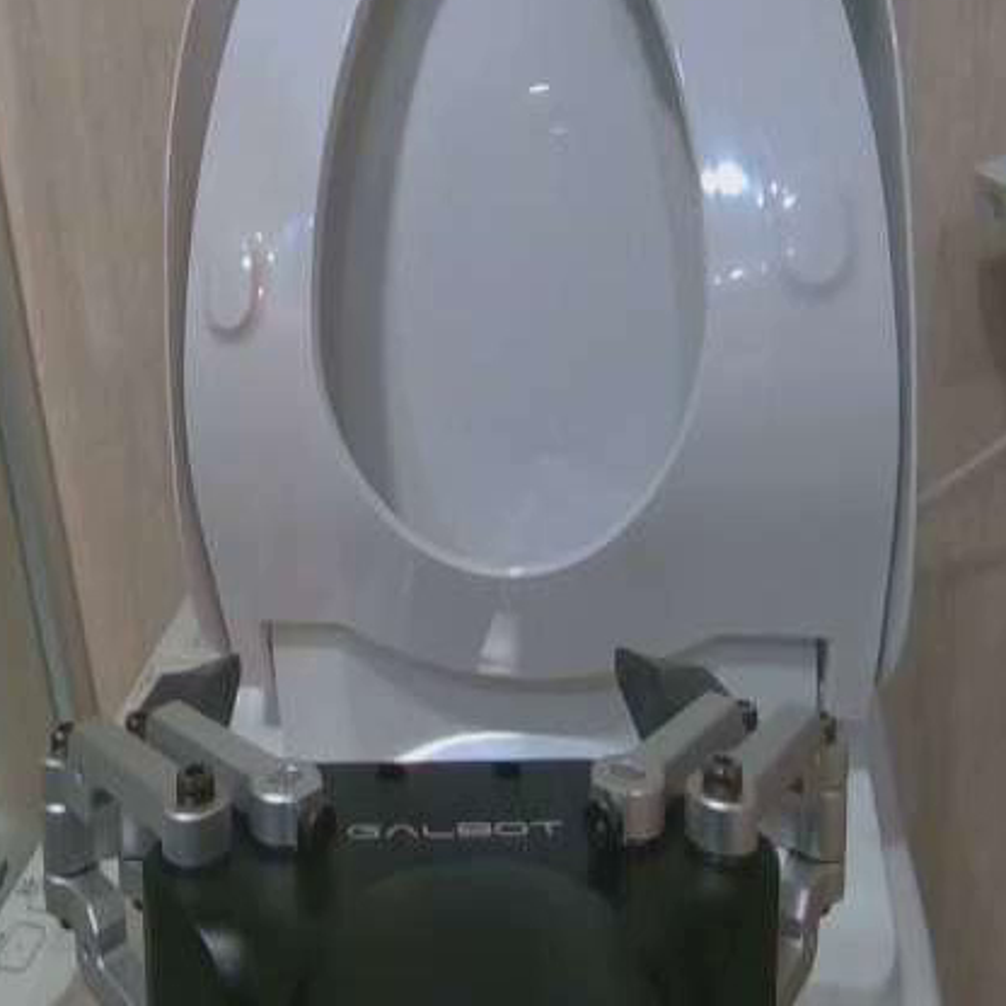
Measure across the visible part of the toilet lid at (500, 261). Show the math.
Real size ≈ 35.4 cm
Edge pixels: (192, 240), (891, 289)
Size in pixels = √((891 − 192)² + (289 − 240)²) = 701 px
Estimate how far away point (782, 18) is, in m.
0.358
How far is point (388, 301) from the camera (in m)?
0.475
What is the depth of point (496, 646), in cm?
43.1
